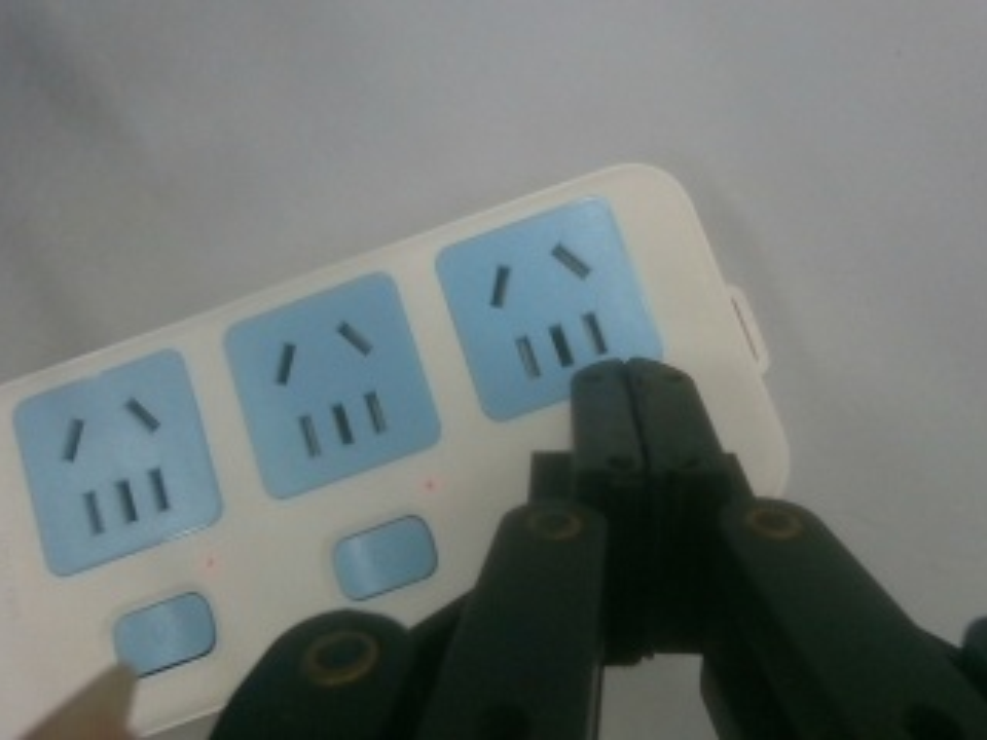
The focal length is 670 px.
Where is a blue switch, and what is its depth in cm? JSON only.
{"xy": [165, 636], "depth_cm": 11.8}
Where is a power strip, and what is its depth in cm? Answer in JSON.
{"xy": [257, 470], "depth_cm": 12.0}
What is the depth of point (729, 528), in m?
0.070
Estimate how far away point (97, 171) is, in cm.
16.0
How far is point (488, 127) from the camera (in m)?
0.157
